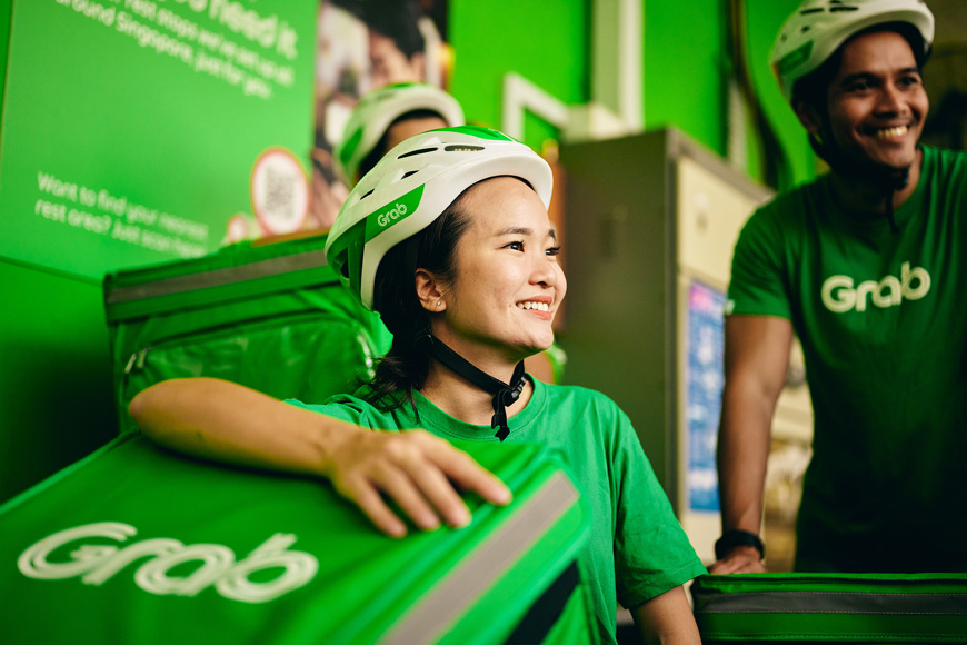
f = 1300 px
Question: I want to know how far the green delivery bag at (241, 323) is from the camera. Measure in metres.
Answer: 1.81 m

Question: Determine whether the second white helmet at (384, 118) or the white bicycle helmet at (421, 195) is closer to the camera.
Answer: The white bicycle helmet

